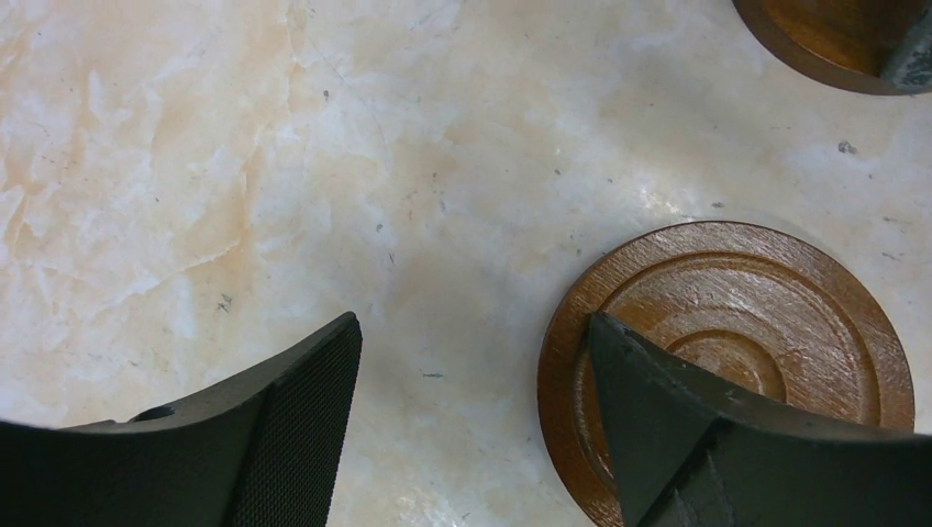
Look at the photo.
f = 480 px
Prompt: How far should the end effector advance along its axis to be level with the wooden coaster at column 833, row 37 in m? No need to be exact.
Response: 0.07 m

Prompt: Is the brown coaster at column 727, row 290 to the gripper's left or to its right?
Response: right

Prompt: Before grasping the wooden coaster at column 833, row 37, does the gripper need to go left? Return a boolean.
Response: false

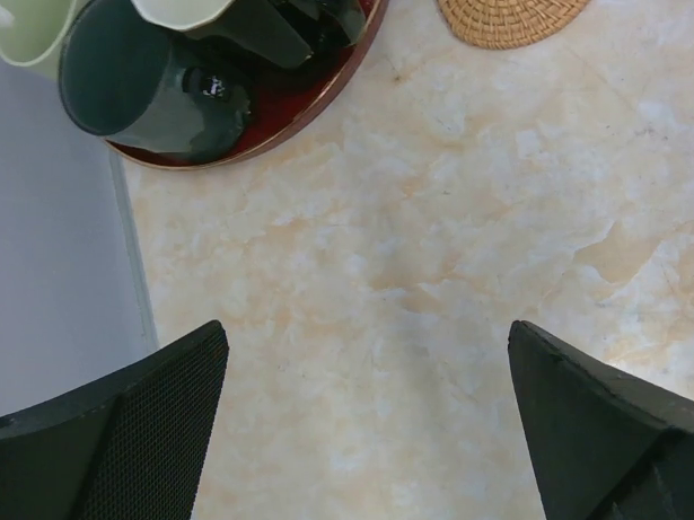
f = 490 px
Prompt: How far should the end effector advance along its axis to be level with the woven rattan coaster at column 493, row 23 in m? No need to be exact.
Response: 0.22 m

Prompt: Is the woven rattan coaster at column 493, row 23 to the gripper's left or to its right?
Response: right

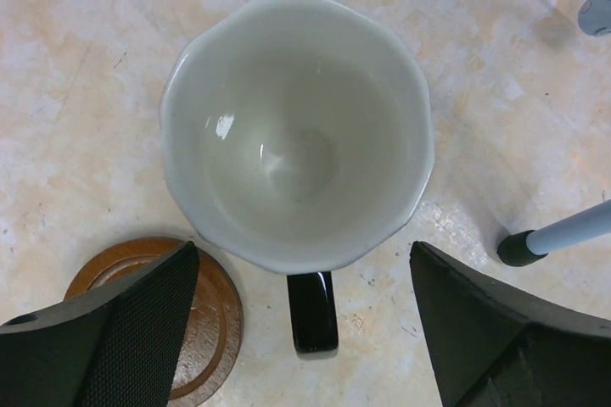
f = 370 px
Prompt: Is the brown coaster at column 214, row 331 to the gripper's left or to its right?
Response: left

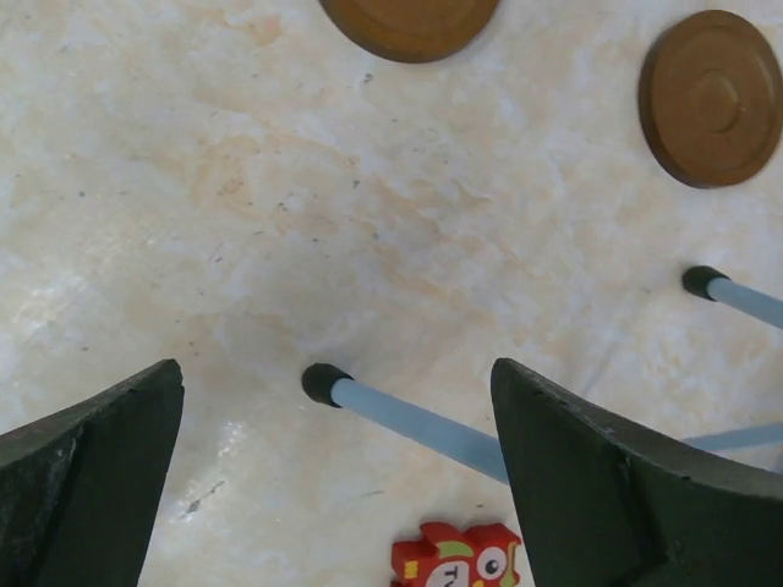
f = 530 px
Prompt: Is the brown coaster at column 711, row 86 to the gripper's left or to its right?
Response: right

